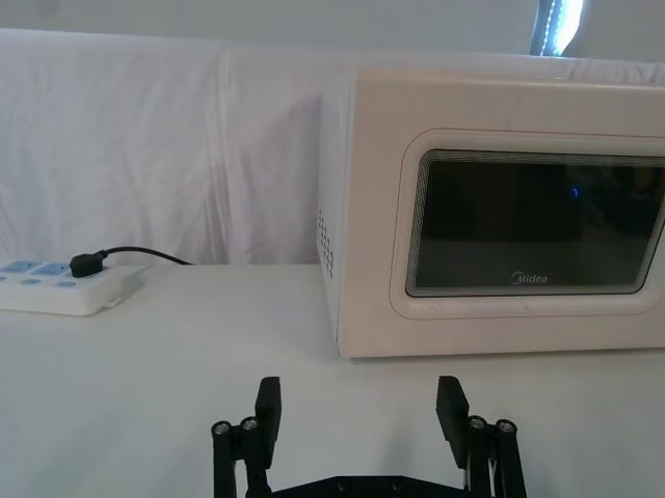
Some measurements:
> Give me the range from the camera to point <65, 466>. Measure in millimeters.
267 mm
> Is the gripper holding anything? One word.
No
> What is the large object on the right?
It is a white Midea microwave oven.
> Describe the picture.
A black two-fingered gripper faces a white table with a microwave and a power strip with a black plug in it, in front of a white cloth.
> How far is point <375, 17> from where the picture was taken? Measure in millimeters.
786 mm
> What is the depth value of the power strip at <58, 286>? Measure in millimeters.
439 mm
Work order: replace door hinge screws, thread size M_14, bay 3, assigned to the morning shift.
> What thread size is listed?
M_14
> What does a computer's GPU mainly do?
Processes graphics and parallel computations
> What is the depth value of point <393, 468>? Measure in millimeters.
273 mm
